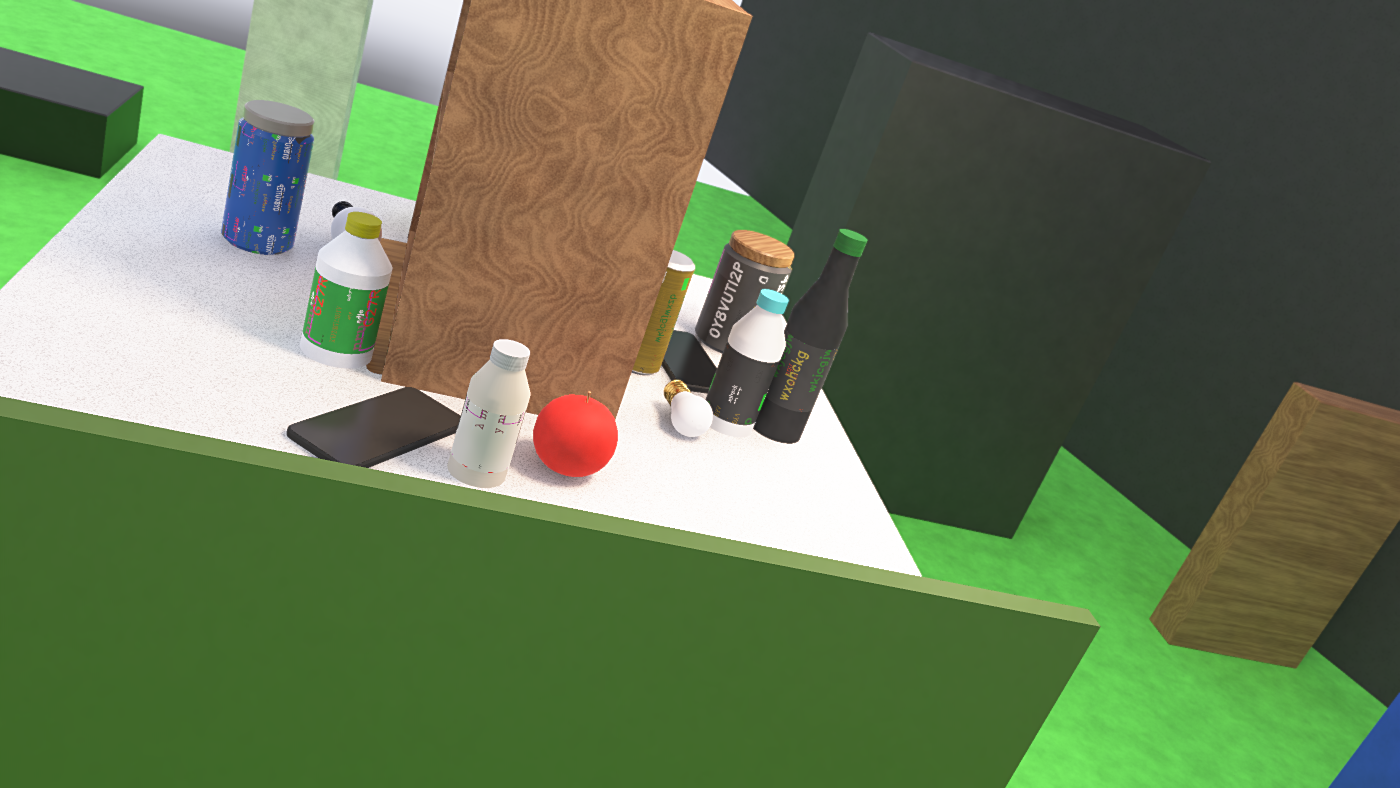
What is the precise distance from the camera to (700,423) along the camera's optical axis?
112.6 cm

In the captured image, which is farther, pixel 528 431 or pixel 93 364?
pixel 528 431

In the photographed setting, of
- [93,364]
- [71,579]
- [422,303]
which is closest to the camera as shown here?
[71,579]

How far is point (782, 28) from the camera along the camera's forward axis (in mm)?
5780

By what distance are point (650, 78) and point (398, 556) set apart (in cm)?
46.9

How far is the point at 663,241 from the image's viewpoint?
1022 mm

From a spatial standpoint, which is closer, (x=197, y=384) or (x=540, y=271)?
(x=197, y=384)

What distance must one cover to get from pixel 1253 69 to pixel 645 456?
3282 millimetres

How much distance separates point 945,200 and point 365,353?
78.62 inches

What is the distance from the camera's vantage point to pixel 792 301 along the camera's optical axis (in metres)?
3.006

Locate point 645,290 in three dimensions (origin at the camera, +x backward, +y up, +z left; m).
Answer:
(-1.042, 0.095, 0.050)

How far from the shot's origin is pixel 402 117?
16.748 ft

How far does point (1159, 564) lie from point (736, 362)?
277.4 cm

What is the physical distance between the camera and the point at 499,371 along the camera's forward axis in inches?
35.61

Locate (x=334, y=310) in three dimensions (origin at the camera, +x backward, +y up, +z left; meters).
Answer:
(-1.012, 0.075, 0.327)

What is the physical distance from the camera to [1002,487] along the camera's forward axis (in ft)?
10.523

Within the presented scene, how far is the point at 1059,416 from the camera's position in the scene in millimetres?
3123

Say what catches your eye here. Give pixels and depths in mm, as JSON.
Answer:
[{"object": "bottle", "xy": [748, 366], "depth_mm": 1148}]
